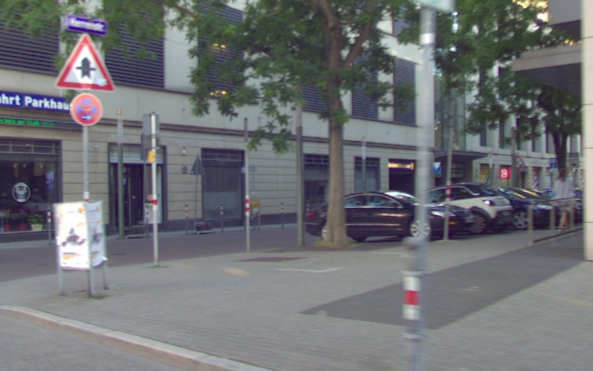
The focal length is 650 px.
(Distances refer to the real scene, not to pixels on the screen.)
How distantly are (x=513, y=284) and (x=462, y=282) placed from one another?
523mm

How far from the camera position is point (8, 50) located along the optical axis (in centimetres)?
2326

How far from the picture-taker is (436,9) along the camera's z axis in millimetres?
4773

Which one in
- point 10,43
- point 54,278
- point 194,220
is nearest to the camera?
point 54,278

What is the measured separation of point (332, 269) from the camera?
29.5 ft

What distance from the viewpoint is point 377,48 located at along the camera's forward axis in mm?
16852

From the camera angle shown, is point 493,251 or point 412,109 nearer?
point 493,251

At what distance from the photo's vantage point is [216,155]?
29.0 metres

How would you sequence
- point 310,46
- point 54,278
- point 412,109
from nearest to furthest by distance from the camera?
point 54,278 < point 310,46 < point 412,109

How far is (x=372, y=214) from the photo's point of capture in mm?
17843

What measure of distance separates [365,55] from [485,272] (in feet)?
36.9

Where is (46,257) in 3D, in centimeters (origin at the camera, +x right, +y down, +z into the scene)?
(-526, 148, 1332)

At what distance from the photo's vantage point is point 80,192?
22908mm

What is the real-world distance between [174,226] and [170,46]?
287 inches

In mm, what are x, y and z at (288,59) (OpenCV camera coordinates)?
(-194, -2707, 14516)

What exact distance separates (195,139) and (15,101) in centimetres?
850

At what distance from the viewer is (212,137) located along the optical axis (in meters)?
28.5

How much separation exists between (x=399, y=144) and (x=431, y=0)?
1506 inches

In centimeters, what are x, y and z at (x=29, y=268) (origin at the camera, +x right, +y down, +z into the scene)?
(-464, 141, 1098)

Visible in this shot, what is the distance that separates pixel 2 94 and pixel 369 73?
12224mm

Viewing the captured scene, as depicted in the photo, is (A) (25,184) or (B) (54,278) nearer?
(B) (54,278)

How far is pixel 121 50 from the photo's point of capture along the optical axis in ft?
80.4

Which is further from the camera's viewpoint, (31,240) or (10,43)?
(10,43)
